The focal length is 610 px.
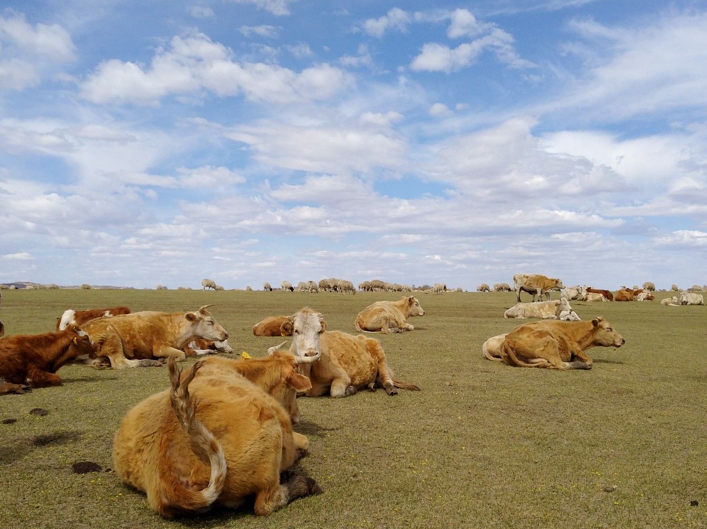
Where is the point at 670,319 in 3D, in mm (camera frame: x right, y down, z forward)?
(15779, 2765, 29754)

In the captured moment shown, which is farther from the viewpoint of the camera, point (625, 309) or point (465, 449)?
point (625, 309)

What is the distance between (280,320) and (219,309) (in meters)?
15.3

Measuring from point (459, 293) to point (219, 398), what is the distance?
74755 mm

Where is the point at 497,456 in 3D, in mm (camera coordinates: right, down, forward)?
(1639, 2195, 6755)

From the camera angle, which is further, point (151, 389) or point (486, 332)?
point (486, 332)

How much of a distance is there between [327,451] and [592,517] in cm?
297

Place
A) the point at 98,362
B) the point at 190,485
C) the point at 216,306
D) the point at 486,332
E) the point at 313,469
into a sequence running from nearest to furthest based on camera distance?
the point at 190,485
the point at 313,469
the point at 98,362
the point at 486,332
the point at 216,306

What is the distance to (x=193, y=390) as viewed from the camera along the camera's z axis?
18.3 feet

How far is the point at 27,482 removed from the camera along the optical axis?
5682mm

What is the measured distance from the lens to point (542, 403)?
9745 millimetres

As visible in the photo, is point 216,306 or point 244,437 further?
point 216,306

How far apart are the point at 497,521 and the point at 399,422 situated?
343 cm

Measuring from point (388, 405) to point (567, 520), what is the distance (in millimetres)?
4704

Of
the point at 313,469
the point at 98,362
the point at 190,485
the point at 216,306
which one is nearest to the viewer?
the point at 190,485

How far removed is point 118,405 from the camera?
9.10 m

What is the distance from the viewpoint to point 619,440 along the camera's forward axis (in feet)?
24.6

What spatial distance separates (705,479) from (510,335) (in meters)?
8.41

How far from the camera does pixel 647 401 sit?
32.6ft

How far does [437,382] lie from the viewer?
11.5 metres

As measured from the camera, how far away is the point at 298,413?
8126mm

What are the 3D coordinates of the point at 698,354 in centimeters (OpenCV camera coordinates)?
(927, 244, 1604)

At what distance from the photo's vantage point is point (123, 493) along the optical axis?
215 inches
